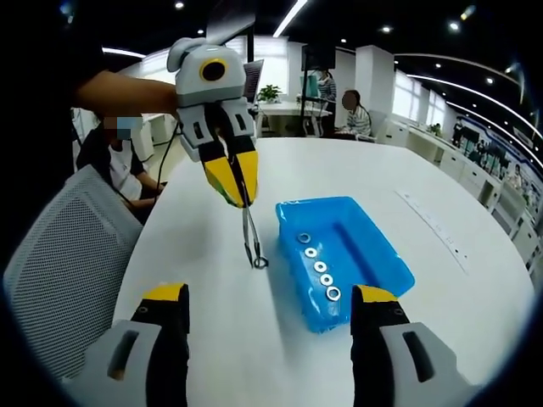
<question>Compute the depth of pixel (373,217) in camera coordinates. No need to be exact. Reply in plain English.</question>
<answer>31 cm.</answer>
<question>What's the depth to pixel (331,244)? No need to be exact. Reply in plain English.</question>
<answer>Its depth is about 25 cm.</answer>
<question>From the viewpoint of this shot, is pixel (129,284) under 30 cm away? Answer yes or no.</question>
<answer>Yes.</answer>
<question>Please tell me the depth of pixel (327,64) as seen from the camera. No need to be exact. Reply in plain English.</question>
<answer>Pixel (327,64) sits about 127 cm away.</answer>
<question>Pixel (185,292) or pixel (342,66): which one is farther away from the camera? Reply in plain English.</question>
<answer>Farther: pixel (342,66)</answer>
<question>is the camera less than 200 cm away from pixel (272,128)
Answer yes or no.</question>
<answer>No.</answer>
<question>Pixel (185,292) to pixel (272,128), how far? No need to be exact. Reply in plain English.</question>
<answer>I'd say 333 cm.</answer>
